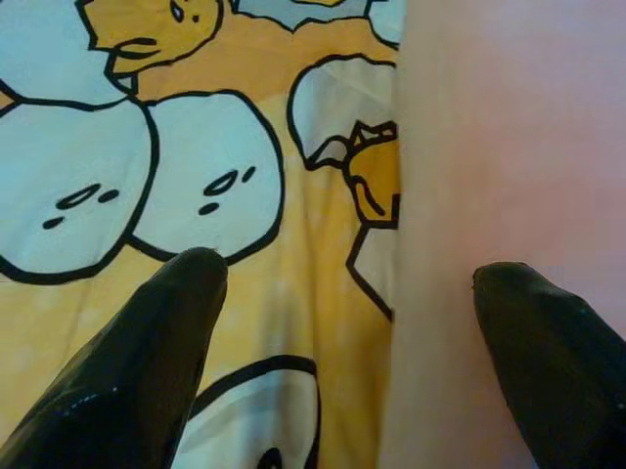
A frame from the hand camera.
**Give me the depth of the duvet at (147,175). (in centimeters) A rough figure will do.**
Depth: 23 centimeters.

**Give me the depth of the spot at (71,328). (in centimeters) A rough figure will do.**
Depth: 18 centimeters.

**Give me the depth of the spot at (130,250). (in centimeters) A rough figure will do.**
Depth: 21 centimeters.

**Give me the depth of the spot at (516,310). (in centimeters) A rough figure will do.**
Depth: 8 centimeters.

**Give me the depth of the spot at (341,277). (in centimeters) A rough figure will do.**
Depth: 21 centimeters.

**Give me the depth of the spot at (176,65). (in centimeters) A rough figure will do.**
Depth: 29 centimeters.

